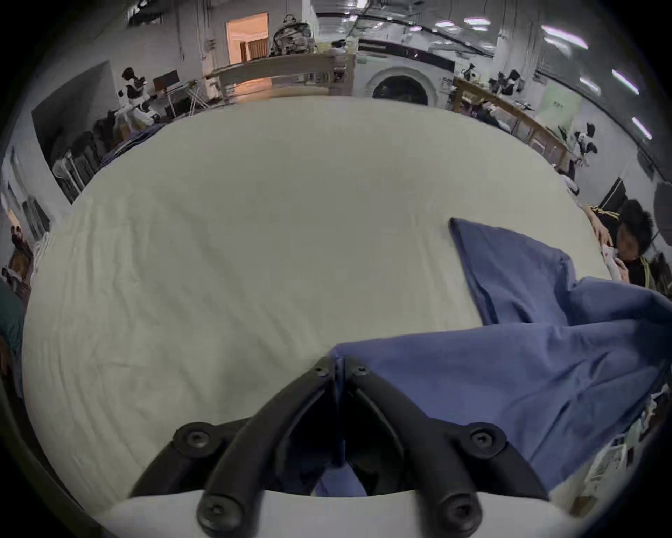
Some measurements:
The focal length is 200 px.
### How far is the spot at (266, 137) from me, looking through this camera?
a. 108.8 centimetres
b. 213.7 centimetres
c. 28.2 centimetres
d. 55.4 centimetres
c.

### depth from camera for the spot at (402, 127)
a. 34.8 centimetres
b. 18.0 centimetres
a.

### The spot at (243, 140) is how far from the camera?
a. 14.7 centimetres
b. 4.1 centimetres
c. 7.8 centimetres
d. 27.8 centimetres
d.

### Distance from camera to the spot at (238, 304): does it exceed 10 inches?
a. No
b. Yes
a.

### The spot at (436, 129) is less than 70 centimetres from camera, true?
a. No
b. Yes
b.

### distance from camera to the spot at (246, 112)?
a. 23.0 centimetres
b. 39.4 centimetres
b.

